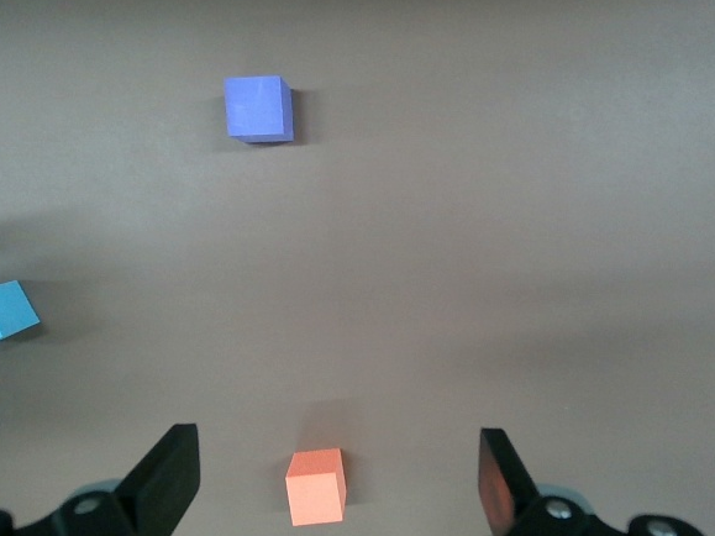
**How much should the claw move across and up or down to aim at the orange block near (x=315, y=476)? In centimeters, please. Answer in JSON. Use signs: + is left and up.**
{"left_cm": 6, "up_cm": -24}

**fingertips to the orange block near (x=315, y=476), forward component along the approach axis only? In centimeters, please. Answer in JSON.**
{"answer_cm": 38}

